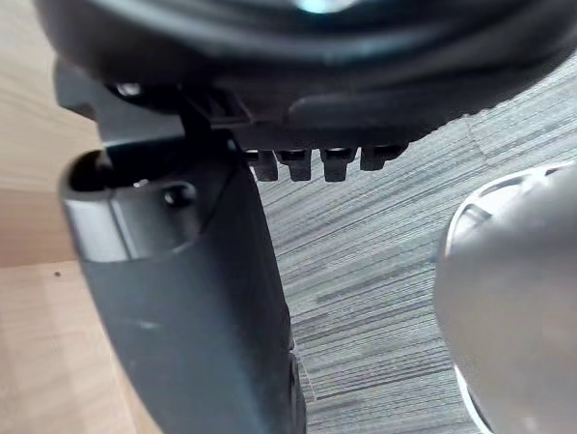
Input: Please estimate how far the thumbs at x=200, y=303 lies from pixel x=138, y=118.
[A] 1.9 cm
[B] 3.3 cm
Output: [B]
Input: How far is the thumbs at x=200, y=303 from me, looking through this camera?
[A] 12.4 cm
[B] 5.3 cm
[C] 8.1 cm
Output: [B]
Input: How do pixel x=184, y=412 and pixel x=180, y=32 compare, which is closer to the camera?
[A] pixel x=180, y=32
[B] pixel x=184, y=412
Output: [A]
Input: For pixel x=310, y=257 and pixel x=288, y=384, which is farther from the camera?
[A] pixel x=310, y=257
[B] pixel x=288, y=384
Output: [A]
